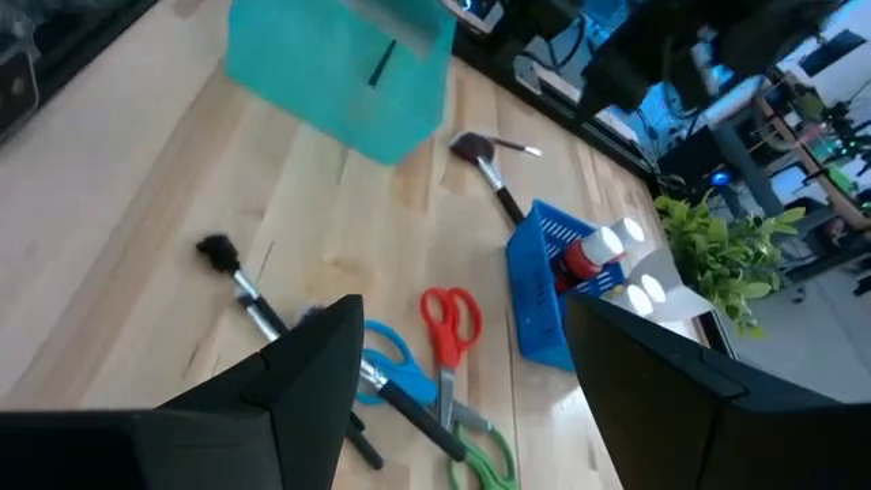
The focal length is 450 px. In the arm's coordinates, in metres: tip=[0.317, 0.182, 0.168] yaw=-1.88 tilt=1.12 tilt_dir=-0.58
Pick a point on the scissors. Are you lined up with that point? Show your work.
Scissors: at (449, 321)
Going straight down, the gripper lands at: (282, 475)
Gap right in the image ≈ 0.102 m
Gap up in the image ≈ 0.119 m
Image right, in the arm's axes = (cos(yaw), sin(yaw)) = (cos(-1.88), sin(-1.88)) = (-0.304, -0.953)
Image up, in the arm's axes = (-sin(yaw), cos(yaw)) = (0.953, -0.304)
Move = gap right * image right + gap up * image up = 0.102 * (-0.304, -0.953) + 0.119 * (0.953, -0.304) = (0.082, -0.133) m
Goal = tip + move = (0.317, 0.182) + (0.082, -0.133) = (0.399, 0.049) m
Distance to move = sqrt(0.082^2 + (-0.133)^2) = 0.156 m
Lined up (within 0.02 m)? 0.156 >= 0.02, so no
